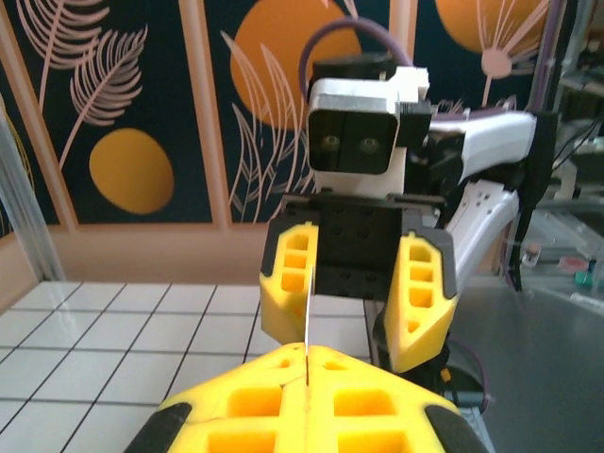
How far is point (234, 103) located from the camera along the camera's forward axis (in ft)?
2.263

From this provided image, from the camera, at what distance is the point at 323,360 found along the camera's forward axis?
3.21 inches

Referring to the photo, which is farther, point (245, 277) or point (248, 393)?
point (245, 277)

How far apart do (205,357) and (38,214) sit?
1.751ft

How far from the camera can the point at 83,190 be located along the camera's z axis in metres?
0.793

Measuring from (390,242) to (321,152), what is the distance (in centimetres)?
6.8

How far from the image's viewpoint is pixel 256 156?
2.404 feet

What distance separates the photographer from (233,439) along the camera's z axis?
6.0cm

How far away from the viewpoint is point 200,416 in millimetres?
61

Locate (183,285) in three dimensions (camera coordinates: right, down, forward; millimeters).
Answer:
(-246, 120, 788)

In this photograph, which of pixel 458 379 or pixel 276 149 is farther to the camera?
pixel 276 149

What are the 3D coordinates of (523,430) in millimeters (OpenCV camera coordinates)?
(280, 254, 464)

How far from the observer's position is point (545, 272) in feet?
2.496

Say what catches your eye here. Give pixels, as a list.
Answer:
- card (307, 316)

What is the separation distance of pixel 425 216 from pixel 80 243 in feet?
2.826

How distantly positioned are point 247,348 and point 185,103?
460mm

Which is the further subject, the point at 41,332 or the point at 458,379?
the point at 41,332

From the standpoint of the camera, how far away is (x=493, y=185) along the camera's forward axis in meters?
0.472
